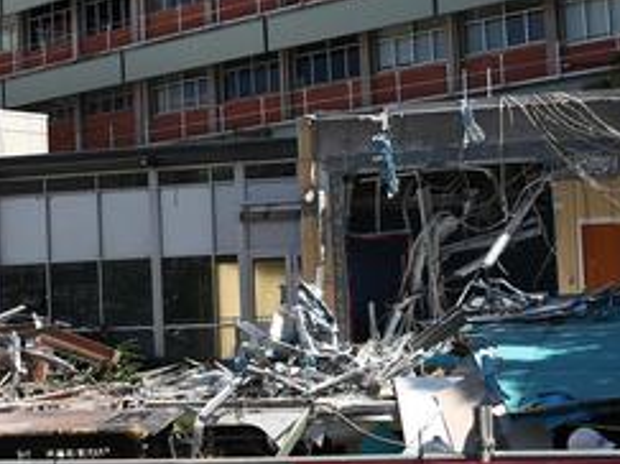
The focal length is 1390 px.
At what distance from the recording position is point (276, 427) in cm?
1265

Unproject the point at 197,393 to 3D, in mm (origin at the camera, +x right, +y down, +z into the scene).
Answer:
(-1266, 1826, 15668)

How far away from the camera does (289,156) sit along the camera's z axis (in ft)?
90.1

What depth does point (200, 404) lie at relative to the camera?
14.0 metres

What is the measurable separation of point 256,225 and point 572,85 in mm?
16535

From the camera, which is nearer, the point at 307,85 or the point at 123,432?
the point at 123,432

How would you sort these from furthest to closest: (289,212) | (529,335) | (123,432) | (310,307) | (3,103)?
(3,103) → (289,212) → (310,307) → (529,335) → (123,432)

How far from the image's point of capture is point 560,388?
11455mm

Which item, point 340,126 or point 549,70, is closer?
point 340,126

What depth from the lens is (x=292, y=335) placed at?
64.8ft

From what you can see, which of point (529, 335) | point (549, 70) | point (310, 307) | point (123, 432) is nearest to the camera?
point (123, 432)

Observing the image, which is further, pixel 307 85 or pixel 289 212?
pixel 307 85

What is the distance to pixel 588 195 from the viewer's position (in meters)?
22.1

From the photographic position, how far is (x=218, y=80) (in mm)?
50562

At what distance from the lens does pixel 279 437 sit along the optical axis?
12.3 meters

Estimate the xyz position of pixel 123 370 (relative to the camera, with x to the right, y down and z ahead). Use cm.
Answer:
(-350, 262, 2599)

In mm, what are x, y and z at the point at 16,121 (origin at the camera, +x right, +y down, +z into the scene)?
(-9994, -3787, 46780)

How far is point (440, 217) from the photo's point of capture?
2139 cm

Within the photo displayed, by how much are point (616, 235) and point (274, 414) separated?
36.4ft

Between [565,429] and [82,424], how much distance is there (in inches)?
152

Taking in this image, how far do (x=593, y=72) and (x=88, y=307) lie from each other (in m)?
18.3

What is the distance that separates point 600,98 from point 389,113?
304 cm

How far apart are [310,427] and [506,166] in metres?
9.67
